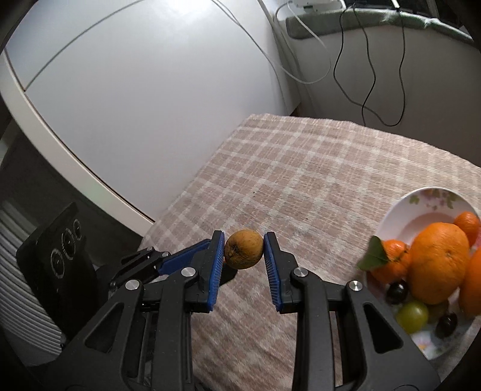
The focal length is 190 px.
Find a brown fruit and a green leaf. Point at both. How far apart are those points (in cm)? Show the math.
Brown fruit: at (244, 247), depth ≈ 11.1 cm
Green leaf: at (375, 258), depth ≈ 10.7 cm
Gap in the image plane ≈ 10.1 cm
Depth gap = 11.1 - 10.7 = 0.4 cm
Total distance = √(gap in the image plane² + depth gap²) = √(10.1² + 0.4²) = 10.1 cm
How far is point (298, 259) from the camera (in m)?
0.192
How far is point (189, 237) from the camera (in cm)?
28.3
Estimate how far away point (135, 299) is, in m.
0.056
